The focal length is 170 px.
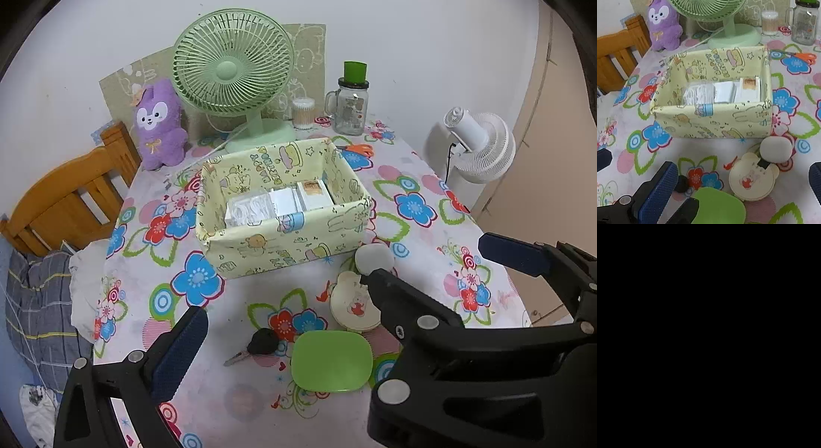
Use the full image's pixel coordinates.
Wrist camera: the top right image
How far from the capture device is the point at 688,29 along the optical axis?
2.074 ft

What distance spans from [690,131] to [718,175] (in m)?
0.091

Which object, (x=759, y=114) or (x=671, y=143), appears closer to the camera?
(x=759, y=114)

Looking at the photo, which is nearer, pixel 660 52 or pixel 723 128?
pixel 723 128

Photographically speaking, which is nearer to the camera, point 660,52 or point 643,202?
point 643,202

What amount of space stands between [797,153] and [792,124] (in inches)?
2.43

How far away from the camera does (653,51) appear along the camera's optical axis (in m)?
0.628

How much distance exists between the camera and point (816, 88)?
33.3cm

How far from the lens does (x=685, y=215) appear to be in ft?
0.310

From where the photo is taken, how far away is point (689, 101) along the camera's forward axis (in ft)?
1.121

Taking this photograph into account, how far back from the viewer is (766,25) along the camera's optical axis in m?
0.487

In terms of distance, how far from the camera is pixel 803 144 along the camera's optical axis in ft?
0.878

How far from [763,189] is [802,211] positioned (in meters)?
0.075

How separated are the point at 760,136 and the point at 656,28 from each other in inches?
19.50

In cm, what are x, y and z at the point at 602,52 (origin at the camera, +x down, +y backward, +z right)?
(-29.6, -72.4, -55.5)

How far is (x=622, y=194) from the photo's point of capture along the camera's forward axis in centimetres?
30.4

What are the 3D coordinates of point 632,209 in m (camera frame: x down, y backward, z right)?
(0.046, -0.069, -0.040)
